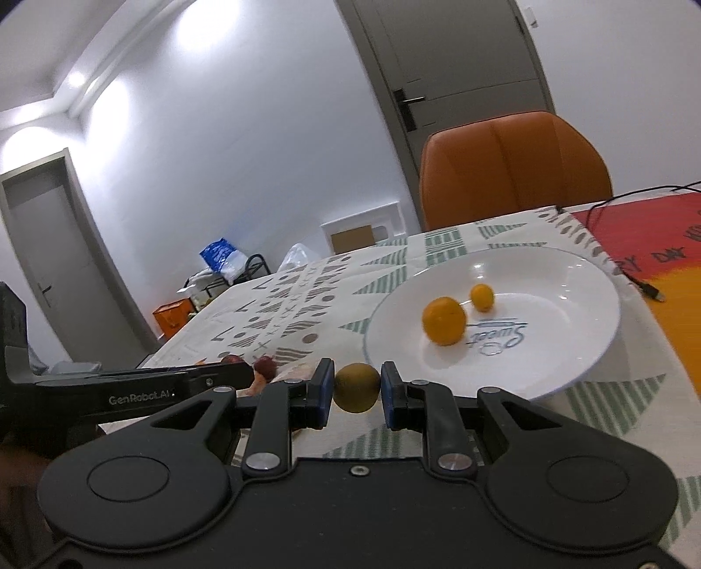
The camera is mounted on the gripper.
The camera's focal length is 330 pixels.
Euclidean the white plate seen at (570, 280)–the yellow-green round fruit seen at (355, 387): 0.22 meters.
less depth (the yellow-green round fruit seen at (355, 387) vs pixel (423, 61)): The yellow-green round fruit seen at (355, 387).
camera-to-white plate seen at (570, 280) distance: 0.24 meters.
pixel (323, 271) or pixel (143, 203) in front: Pixel (323, 271).
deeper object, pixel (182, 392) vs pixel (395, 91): Pixel (395, 91).
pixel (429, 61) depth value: 1.31 meters.
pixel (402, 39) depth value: 1.27 meters.
